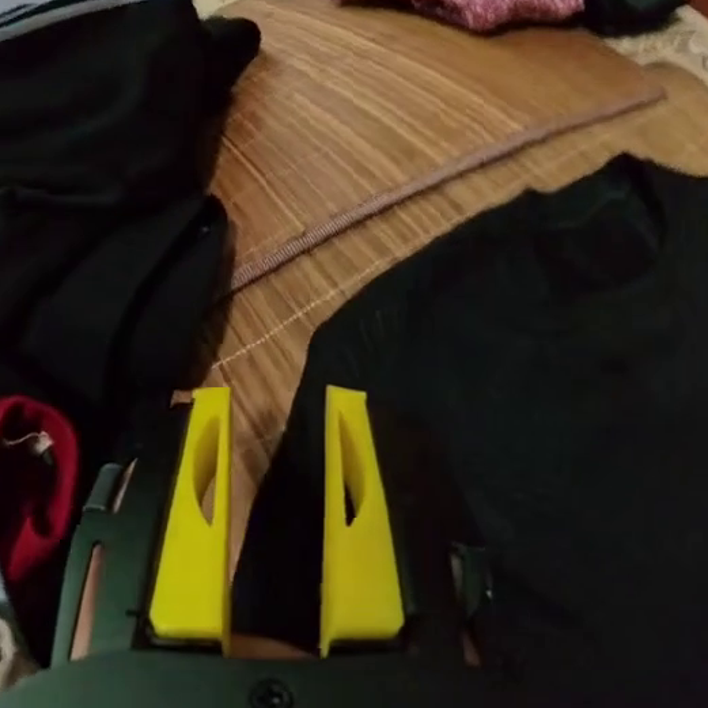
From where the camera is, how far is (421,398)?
24.1cm

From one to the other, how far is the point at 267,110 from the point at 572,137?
341 millimetres

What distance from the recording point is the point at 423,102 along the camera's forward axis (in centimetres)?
37.5

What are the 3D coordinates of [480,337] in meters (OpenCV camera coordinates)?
(0.086, -0.012, 0.256)

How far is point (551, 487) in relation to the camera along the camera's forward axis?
0.217 m

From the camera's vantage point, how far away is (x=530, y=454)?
0.226 metres

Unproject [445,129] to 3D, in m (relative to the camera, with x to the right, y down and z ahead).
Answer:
(0.100, -0.224, 0.354)

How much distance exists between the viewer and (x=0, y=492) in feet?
0.428

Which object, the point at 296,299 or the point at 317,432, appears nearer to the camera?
the point at 317,432

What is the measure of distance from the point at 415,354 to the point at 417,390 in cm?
2.4

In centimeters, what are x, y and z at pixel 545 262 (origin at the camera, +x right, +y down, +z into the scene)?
(14.9, -7.1, 27.9)

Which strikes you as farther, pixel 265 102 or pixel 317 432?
pixel 265 102

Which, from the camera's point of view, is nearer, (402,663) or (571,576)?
(402,663)

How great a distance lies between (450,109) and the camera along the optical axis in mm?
368

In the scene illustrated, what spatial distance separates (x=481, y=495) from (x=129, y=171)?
0.338 meters

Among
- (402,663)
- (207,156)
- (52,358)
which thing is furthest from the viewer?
(207,156)

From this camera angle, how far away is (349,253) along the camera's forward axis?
1.013 ft

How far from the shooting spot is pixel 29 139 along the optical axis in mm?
193

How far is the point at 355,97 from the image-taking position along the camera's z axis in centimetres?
38.8

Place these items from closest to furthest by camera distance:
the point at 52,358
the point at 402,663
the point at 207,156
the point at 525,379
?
1. the point at 402,663
2. the point at 52,358
3. the point at 525,379
4. the point at 207,156

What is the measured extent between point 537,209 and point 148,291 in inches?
12.19

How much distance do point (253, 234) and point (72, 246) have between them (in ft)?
0.501

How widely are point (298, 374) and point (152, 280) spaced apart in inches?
4.79
